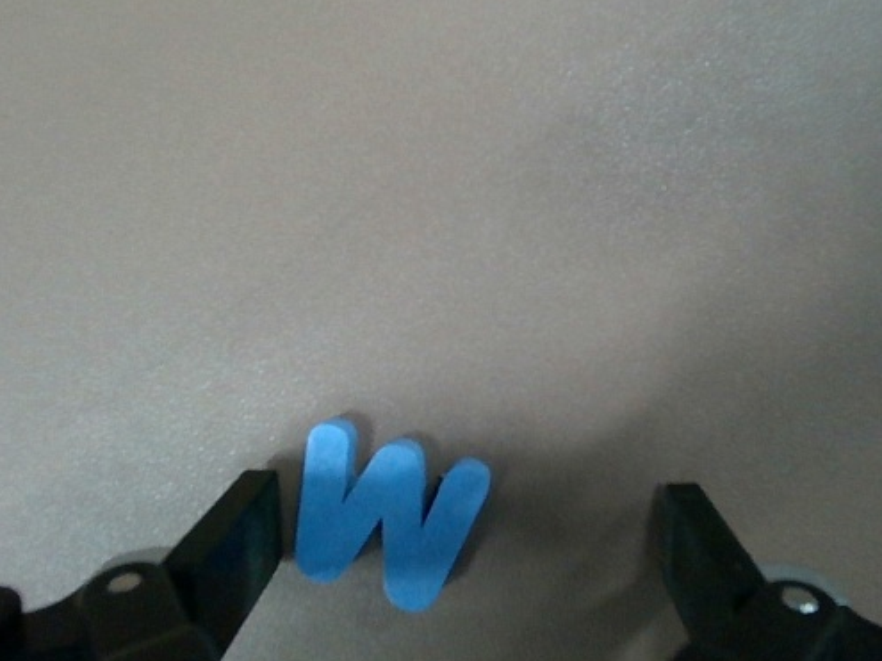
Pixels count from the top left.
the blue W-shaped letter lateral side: Left.
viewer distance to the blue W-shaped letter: 14.0 centimetres.
